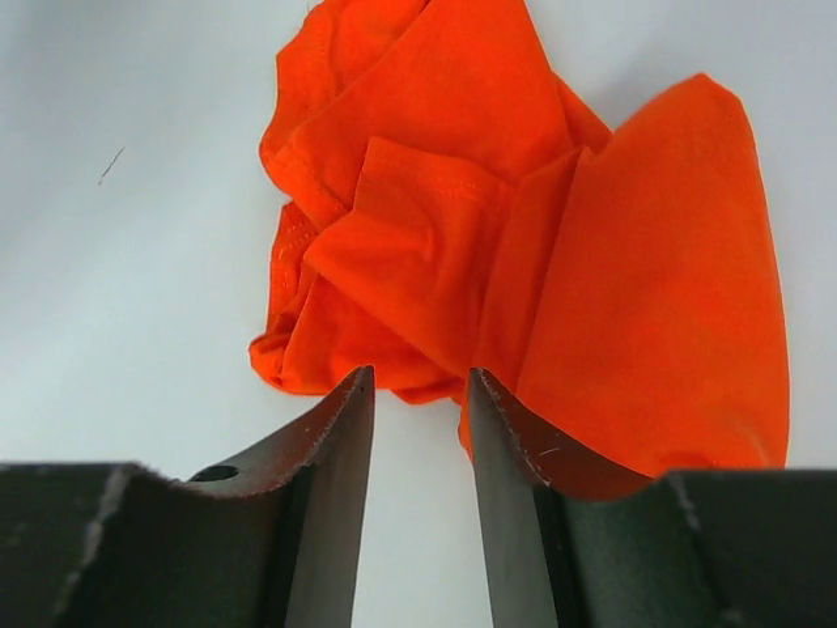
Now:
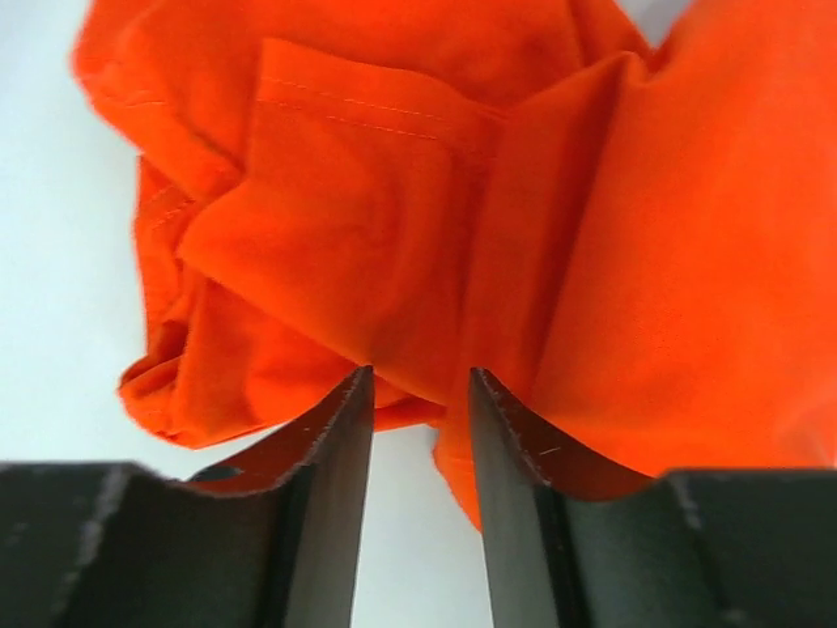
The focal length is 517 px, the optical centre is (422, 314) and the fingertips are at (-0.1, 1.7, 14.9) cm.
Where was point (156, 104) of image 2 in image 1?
[305, 170]
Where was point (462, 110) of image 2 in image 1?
[487, 182]
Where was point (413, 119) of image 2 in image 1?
[457, 186]
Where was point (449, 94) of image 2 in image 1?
[479, 172]
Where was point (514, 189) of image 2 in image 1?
[515, 234]
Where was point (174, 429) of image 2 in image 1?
[282, 376]
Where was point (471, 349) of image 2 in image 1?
[485, 338]
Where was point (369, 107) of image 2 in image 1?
[430, 178]
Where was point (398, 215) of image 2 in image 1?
[443, 245]
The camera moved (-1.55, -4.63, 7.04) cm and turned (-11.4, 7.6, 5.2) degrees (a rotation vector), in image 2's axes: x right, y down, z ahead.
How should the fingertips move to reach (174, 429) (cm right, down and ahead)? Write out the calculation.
In image 1: (282, 376)
Lens distortion: small
With the camera's turn undone = (282, 376) rotated by (11.4, -7.6, -5.2) degrees = (208, 289)
Parallax in y = 289 − 429 = -140 px
Pixels from centre = 289 − 314 = -25 px
Depth = (focal length × move down − pixels from centre × move ahead) / parallax = (517 × (-4.63) − (-25) × 7.04) / (-140) = (-2393.71 − (-176)) / (-140) = -2217.71 / (-140) = 15.8 cm
Right of the camera = (x − centre x) × depth / focal length = (174 − 422) × 15.8 / 517 = -7.6 cm
Down from the camera = (y − centre y) × depth / focal length = (429 − 314) × 15.8 / 517 = 3.5 cm
Offset = (right, down, depth) − fingertips = (-7.6, 3.5, 15.8) − (-0.1, 1.7, 14.9) = (-7.5, 1.8, 0.9) cm
Between the fingers? no
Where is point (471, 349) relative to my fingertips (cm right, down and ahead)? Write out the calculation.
In image 1: (485, 338)
Lens distortion: small
With the camera's turn undone = (485, 338) rotated by (11.4, -7.6, -5.2) degrees = (414, 232)
Parallax in y = 232 − 349 = -117 px
Pixels from centre = 232 − 314 = -82 px
Depth = (focal length × move down − pixels from centre × move ahead) / parallax = (517 × (-4.63) − (-82) × 7.04) / (-117) = (-2393.71 − (-577.28)) / (-117) = -1816.43 / (-117) = 15.5 cm
Right of the camera = (x − centre x) × depth / focal length = (471 − 422) × 15.5 / 517 = 1.5 cm
Down from the camera = (y − centre y) × depth / focal length = (349 − 314) × 15.5 / 517 = 1.0 cm
Offset = (right, down, depth) − fingertips = (1.5, 1.0, 15.5) − (-0.1, 1.7, 14.9) = (1.6, -0.7, 0.6) cm
Between the fingers? maybe
